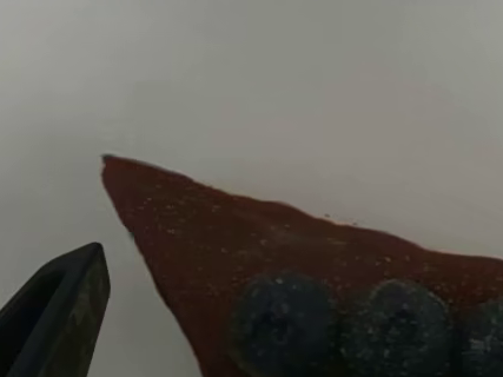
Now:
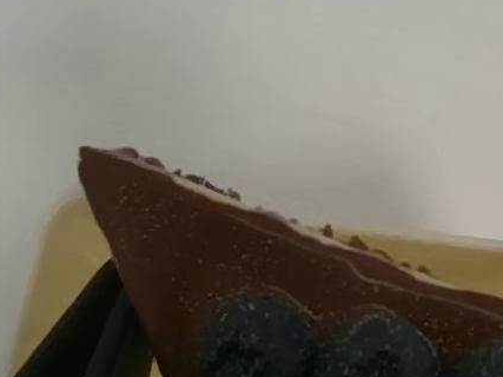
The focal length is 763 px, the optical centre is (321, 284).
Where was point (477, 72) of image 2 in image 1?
out of view
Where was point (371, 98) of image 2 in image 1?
out of view
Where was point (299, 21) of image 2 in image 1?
out of view
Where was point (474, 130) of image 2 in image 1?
out of view
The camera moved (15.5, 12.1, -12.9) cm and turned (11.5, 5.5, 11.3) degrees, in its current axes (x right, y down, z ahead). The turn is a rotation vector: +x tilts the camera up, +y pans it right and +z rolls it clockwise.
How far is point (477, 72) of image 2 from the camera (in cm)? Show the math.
In image 1: out of view, so can't triangulate
Depth by eye ≈ 28.8 cm
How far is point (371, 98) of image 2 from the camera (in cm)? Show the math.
In image 1: out of view, so can't triangulate
Depth by eye ≈ 28.4 cm
